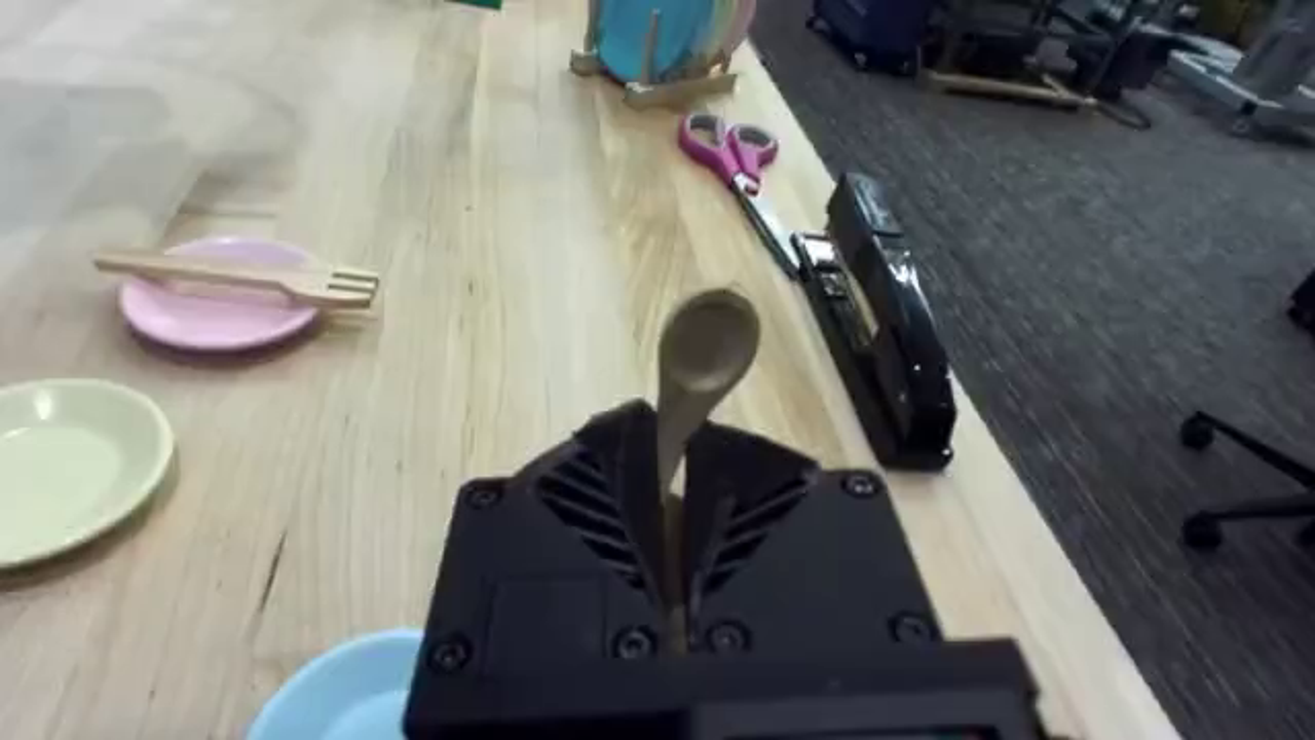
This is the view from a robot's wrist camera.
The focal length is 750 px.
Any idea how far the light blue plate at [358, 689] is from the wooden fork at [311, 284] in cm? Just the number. 18.3
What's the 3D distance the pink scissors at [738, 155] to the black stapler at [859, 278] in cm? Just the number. 18.4
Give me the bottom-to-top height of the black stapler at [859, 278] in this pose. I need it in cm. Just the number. 6.1
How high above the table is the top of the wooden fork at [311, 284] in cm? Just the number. 1.8
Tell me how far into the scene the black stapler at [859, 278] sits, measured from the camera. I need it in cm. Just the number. 39.7
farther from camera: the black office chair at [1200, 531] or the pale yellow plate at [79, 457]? black office chair
